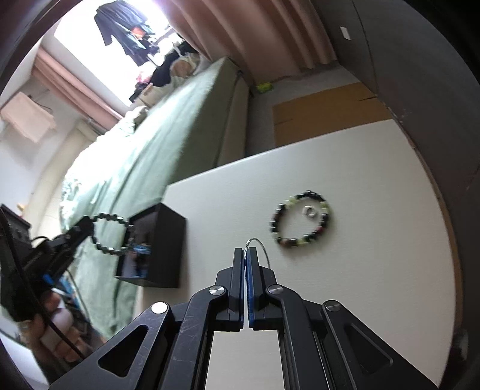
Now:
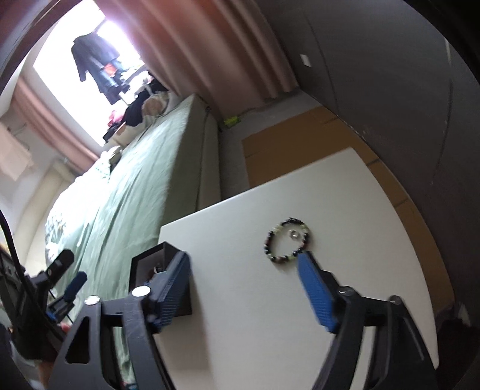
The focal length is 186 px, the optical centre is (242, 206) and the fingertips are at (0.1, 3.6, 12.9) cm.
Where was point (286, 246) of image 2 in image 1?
[298, 226]
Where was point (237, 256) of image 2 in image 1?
[237, 228]
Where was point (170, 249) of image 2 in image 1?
[166, 212]
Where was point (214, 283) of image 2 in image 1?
[207, 257]
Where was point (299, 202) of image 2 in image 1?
[322, 173]
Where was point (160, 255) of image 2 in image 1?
[154, 217]
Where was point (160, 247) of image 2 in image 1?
[153, 209]
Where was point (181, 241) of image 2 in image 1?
[181, 204]
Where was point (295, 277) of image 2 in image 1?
[302, 266]
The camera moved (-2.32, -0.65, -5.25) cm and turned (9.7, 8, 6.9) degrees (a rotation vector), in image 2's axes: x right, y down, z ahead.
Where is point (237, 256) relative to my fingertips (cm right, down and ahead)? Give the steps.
Match in image 1: (237, 228)
Lens distortion: small
Without the rotation = (237, 228) rotated by (-9.7, -8, -6.9) degrees = (215, 263)
Disparity in x = 215 − 237 = -22 px
Pixels from centre = 215 − 242 = -27 px
Depth = (focal length × move right − pixels from centre × move ahead) ÷ disparity = (186 × (-2.32) − (-27) × (-5.25)) ÷ (-22) = (-431.52 − 141.75) ÷ (-22) = -573.27 ÷ (-22) = 26.1 cm
Right of the camera = (x − centre x) × depth ÷ focal length = (237 − 242) × 26.1 ÷ 186 = -0.7 cm
Down from the camera = (y − centre y) × depth ÷ focal length = (256 − 206) × 26.1 ÷ 186 = 7.0 cm
Offset = (right, down, depth) − fingertips = (-0.7, 7.0, 26.1) − (0.1, 3.6, 12.9) = (-0.8, 3.4, 13.2) cm
Would the fingertips close on that exact spot? no
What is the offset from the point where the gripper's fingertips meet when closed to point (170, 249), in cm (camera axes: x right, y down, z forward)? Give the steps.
Match in image 1: (166, 212)
Lens distortion: small
Without the rotation = (166, 212) rotated by (-9.7, -8, -6.9) degrees = (135, 257)
Disparity in x = 135 − 170 = -35 px
Pixels from centre = 135 − 242 = -107 px
Depth = (focal length × move right − pixels from centre × move ahead) ÷ disparity = (186 × (-2.32) − (-107) × (-5.25)) ÷ (-35) = (-431.52 − 561.75) ÷ (-35) = -993.27 ÷ (-35) = 28.4 cm
Right of the camera ≈ -11.9 cm
Down from the camera ≈ 7.0 cm
Offset = (right, down, depth) − fingertips = (-11.9, 7.0, 28.4) − (0.1, 3.6, 12.9) = (-12.0, 3.4, 15.5) cm
Would the fingertips close on that exact spot? no
